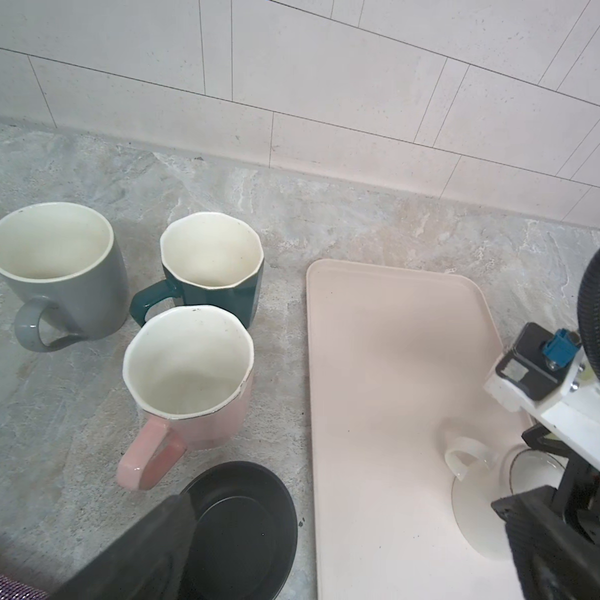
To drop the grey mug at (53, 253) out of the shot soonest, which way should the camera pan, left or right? Right.
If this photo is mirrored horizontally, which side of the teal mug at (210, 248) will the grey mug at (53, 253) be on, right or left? Right.
